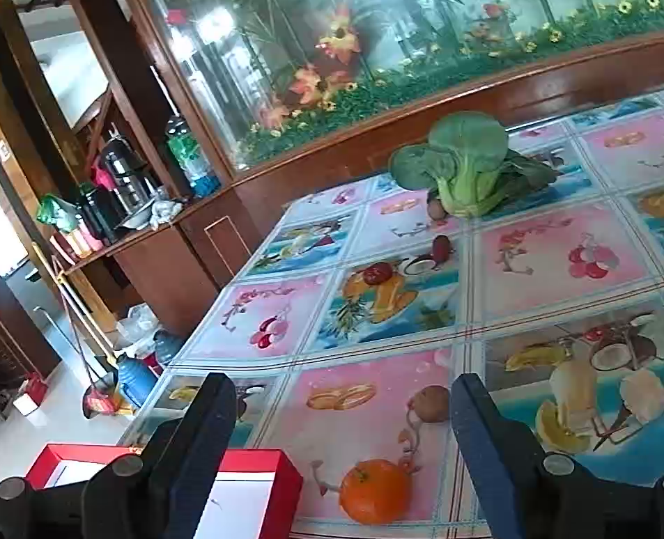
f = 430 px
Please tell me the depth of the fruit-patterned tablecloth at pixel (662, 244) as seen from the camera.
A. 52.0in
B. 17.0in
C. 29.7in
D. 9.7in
D
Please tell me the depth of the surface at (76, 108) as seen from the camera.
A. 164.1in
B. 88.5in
A
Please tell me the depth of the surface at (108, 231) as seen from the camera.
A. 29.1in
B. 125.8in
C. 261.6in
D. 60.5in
D
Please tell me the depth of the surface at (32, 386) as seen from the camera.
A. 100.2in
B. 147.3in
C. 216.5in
A
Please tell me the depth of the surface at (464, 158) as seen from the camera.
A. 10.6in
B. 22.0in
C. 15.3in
C
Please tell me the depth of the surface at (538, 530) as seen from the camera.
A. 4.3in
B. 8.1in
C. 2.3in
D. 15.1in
C
